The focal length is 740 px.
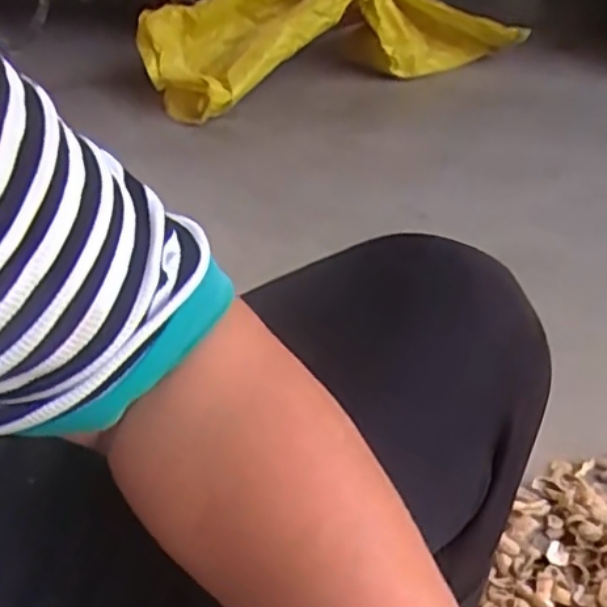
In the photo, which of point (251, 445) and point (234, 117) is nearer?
point (251, 445)

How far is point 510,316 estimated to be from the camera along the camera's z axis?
14.00 inches

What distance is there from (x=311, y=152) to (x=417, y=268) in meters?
1.234

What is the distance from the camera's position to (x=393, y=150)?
1.441 meters

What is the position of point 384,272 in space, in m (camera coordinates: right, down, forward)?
(0.041, -0.016, 0.374)

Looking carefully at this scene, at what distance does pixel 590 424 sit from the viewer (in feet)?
2.688

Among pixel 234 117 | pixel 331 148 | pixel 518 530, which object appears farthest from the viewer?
pixel 234 117

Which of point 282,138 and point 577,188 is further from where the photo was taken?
point 282,138

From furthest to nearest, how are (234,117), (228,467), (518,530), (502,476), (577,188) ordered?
(234,117) > (577,188) > (518,530) > (502,476) > (228,467)

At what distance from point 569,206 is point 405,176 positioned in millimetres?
320

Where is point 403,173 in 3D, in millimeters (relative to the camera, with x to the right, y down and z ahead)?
(188, -244, 1396)

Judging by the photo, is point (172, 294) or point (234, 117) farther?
point (234, 117)

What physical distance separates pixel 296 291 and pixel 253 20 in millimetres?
1504

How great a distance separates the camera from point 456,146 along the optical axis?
1286 mm

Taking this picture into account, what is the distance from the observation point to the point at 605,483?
0.740m

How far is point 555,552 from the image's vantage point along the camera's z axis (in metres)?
0.671

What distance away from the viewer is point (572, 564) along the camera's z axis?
658mm

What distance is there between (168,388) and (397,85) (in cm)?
150.8

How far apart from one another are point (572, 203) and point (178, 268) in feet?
3.425

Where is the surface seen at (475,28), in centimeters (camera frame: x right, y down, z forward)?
(38.8, -62.2, 166.7)

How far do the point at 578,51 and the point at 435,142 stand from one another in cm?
81.5

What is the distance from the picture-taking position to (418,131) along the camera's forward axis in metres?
1.435

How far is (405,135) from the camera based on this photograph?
4.755 feet
